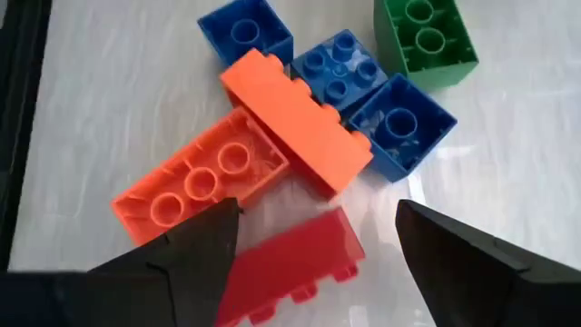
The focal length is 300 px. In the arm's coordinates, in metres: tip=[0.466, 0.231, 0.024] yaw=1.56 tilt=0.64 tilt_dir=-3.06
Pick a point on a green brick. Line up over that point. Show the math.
Green brick: at (425, 41)
Spot straight below the gripper: (317, 217)
Error right in the image ≈ 0.049 m
Error up in the image ≈ 0.075 m
Image right, in the arm's axes = (cos(yaw), sin(yaw)) = (cos(1.56), sin(1.56)) = (0.011, 1.000)
Image up, in the arm's axes = (-sin(yaw), cos(yaw)) = (-1.000, 0.011)
Move = error right × image right + error up × image up = 0.049 × (0.011, 1.000) + 0.075 × (-1.000, 0.011) = (-0.074, 0.050) m
Goal = tip + move = (0.466, 0.231) + (-0.074, 0.050) = (0.392, 0.281) m
Length of the move = √((-0.074)² + 0.050²) = 0.089 m
Lined up before the move (within 0.02 m)? 0.089 ≥ 0.02, so no
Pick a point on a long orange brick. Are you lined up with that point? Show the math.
Long orange brick: at (295, 123)
Spot straight below the gripper: (317, 217)
Error right in the image ≈ -0.007 m
Error up in the image ≈ 0.031 m
Image right, in the arm's axes = (cos(yaw), sin(yaw)) = (cos(1.56), sin(1.56)) = (0.011, 1.000)
Image up, in the arm's axes = (-sin(yaw), cos(yaw)) = (-1.000, 0.011)
Move = error right × image right + error up × image up = -0.007 × (0.011, 1.000) + 0.031 × (-1.000, 0.011) = (-0.031, -0.007) m
Goal = tip + move = (0.466, 0.231) + (-0.031, -0.007) = (0.435, 0.224) m
Length of the move = √((-0.031)² + (-0.007)²) = 0.032 m
Lined up (within 0.02 m)? 0.032 ≥ 0.02, so no
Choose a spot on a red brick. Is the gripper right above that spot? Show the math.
Red brick: at (290, 263)
Spot straight below the gripper: (317, 217)
Error right in the image ≈ -0.010 m
Error up in the image ≈ -0.018 m
Image right, in the arm's axes = (cos(yaw), sin(yaw)) = (cos(1.56), sin(1.56)) = (0.011, 1.000)
Image up, in the arm's axes = (-sin(yaw), cos(yaw)) = (-1.000, 0.011)
Move = error right × image right + error up × image up = -0.010 × (0.011, 1.000) + (-0.018) × (-1.000, 0.011) = (0.018, -0.010) m
Goal = tip + move = (0.466, 0.231) + (0.018, -0.010) = (0.484, 0.221) m
Length of the move = √(0.018² + (-0.010)²) = 0.021 m
Lined up (within 0.02 m)? 0.021 ≥ 0.02, so no
